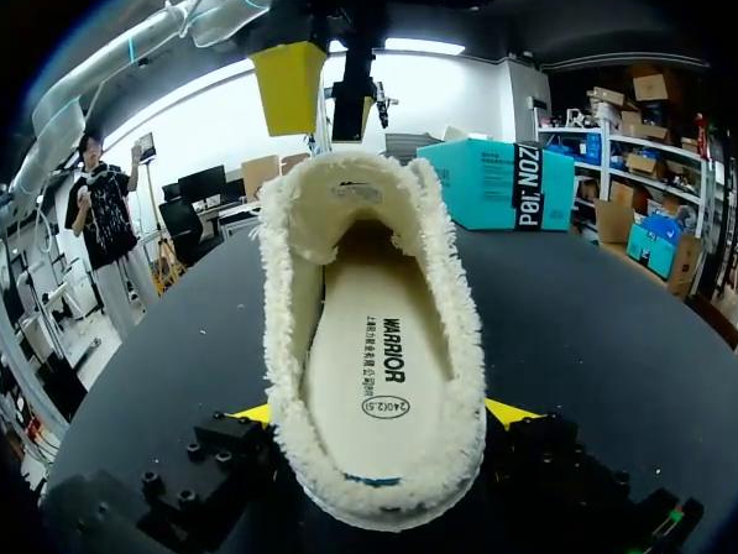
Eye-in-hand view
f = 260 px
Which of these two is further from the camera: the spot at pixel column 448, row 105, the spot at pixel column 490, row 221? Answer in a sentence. Comparing how far the spot at pixel column 448, row 105 and the spot at pixel column 490, row 221 are from the camera, the farther is the spot at pixel column 448, row 105.
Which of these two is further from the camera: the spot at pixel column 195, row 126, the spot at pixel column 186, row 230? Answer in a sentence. Comparing how far the spot at pixel column 195, row 126 and the spot at pixel column 186, row 230 are from the camera, the farther is the spot at pixel column 195, row 126.
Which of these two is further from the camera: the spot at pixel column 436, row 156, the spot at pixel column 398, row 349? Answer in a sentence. Comparing how far the spot at pixel column 436, row 156 and the spot at pixel column 398, row 349 are from the camera, the farther is the spot at pixel column 436, row 156.
